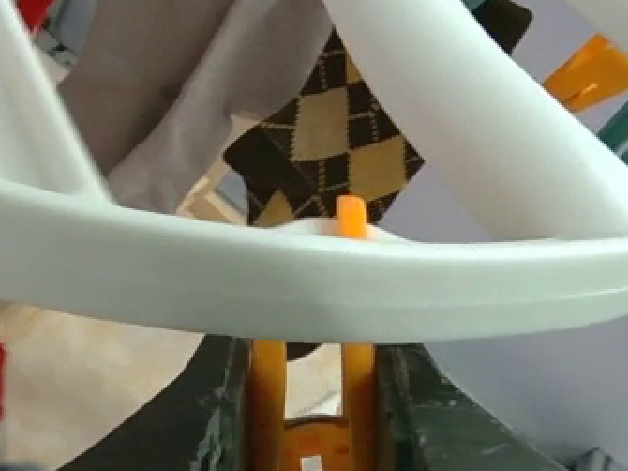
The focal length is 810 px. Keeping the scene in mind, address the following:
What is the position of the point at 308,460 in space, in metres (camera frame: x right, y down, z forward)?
(-0.001, 0.033, 0.121)

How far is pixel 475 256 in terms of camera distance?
10.5 cm

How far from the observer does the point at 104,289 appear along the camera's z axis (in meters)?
0.093

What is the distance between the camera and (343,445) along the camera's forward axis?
0.121 metres

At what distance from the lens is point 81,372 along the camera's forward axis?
59.8 cm

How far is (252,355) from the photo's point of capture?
0.391ft

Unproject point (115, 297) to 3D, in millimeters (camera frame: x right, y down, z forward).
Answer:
(-23, 7, 94)

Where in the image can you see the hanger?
(74,237)

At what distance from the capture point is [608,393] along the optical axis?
809 mm

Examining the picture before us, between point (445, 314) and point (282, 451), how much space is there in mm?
34

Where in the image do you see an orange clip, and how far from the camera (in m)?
(312, 466), 0.121 m

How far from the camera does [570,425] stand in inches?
33.44

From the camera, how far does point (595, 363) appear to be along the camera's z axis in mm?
798
